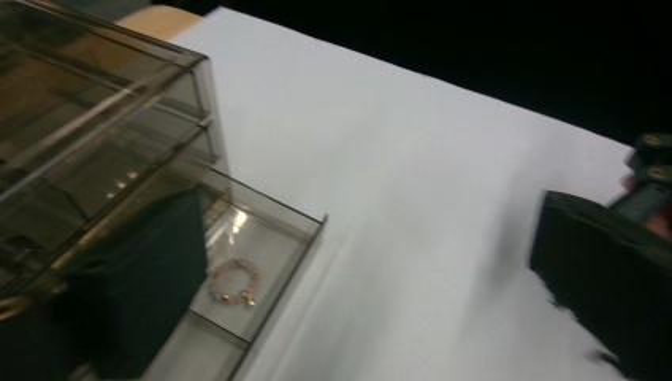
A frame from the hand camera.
1. Find the distance between the surface at column 78, row 143 and the camera.
Maybe 11.8 cm.
2. Which object, the surface at column 397, row 115 or the surface at column 75, row 56, has more distance to the camera?
Looks like the surface at column 397, row 115.
3. farther from camera: the surface at column 194, row 64 or the surface at column 344, row 62?
That's the surface at column 344, row 62.
4. depth from camera for the surface at column 488, row 146
About 30.3 cm.
